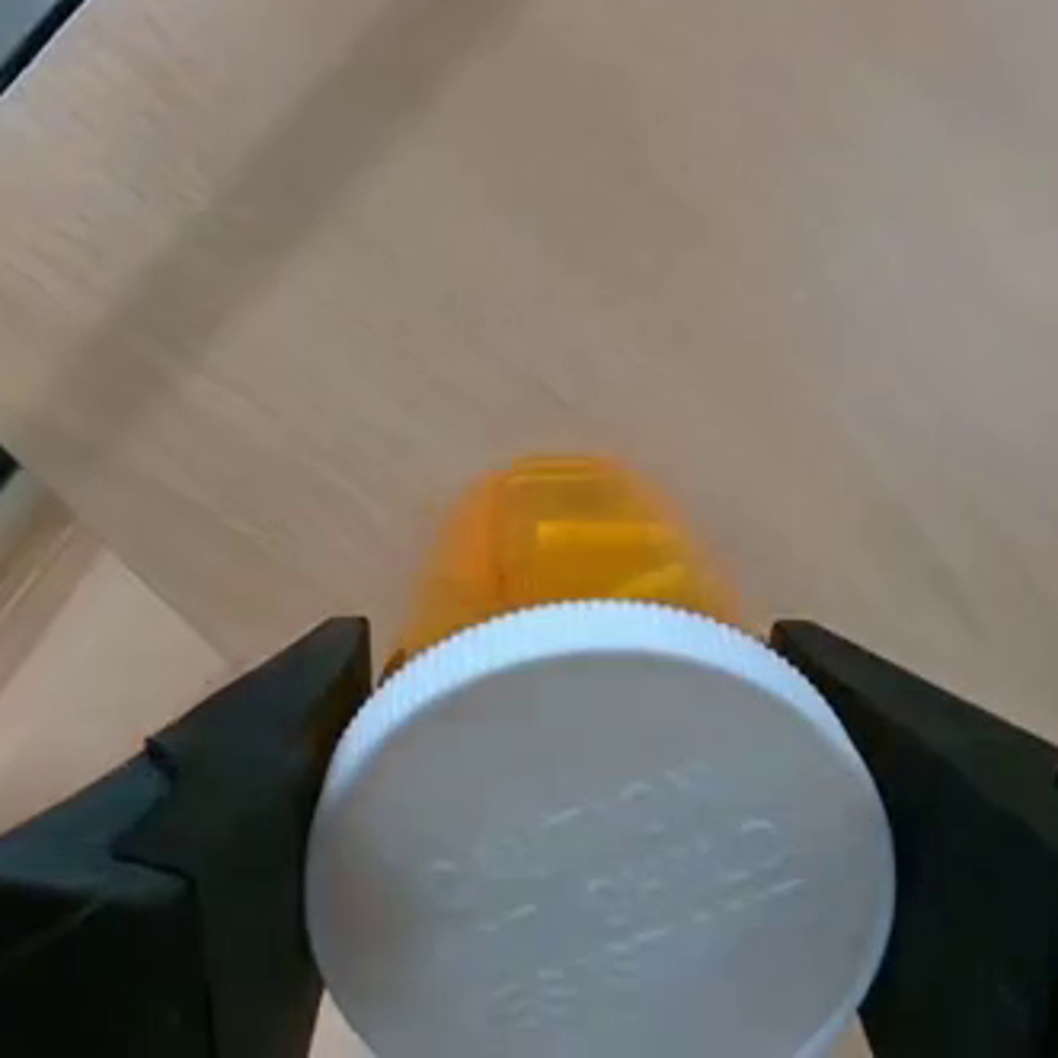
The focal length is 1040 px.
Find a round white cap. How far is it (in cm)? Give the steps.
Position in the image: (599, 839)
Edge pixels: (311, 829), (886, 829)
Apparent size = 886 - 311 = 575 px
Real size ≈ 4.2 cm
Distance from the camera = focal length * real size / apparent size = 1040 * 4.2 / 575 = 7.6 cm
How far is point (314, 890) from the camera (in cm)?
7.5
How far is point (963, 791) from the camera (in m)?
0.069
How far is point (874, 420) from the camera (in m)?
0.149
